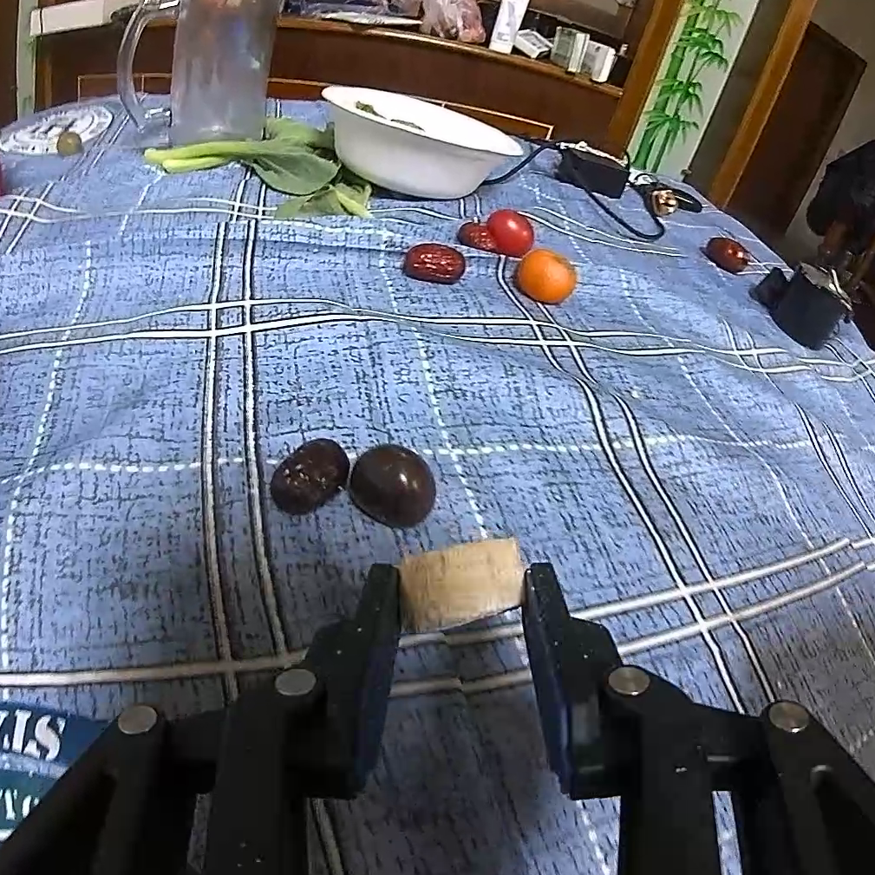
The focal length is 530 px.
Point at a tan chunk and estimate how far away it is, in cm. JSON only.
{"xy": [453, 585], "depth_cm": 10.9}
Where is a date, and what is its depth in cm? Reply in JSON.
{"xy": [428, 261], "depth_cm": 26.6}
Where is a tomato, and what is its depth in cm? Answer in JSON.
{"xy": [510, 230], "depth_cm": 30.6}
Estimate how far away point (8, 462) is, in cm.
13.7
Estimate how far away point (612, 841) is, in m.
0.110
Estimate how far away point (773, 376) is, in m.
0.317
